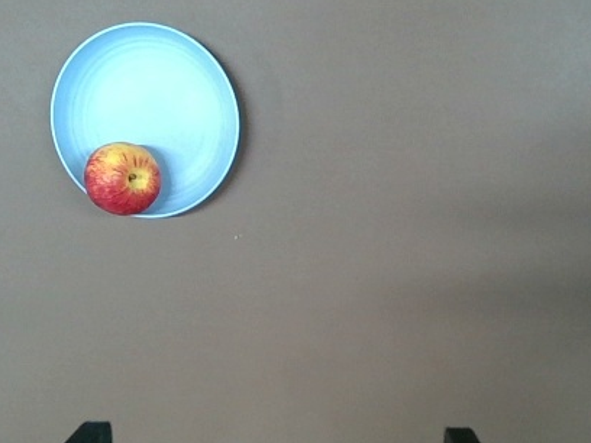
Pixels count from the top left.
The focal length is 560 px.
est. distance the spot at pixel (158, 330) to the spot at pixel (293, 7) (mm)	387
viewer distance to the spot at pixel (218, 39) (mm)	598
the spot at pixel (293, 7) or the spot at pixel (135, 439) in front	spot at pixel (293, 7)
camera-to-spot at pixel (459, 374) distance (mm)	638
straight-line distance the spot at pixel (206, 54) to the spot at pixel (541, 32) (mm)	343
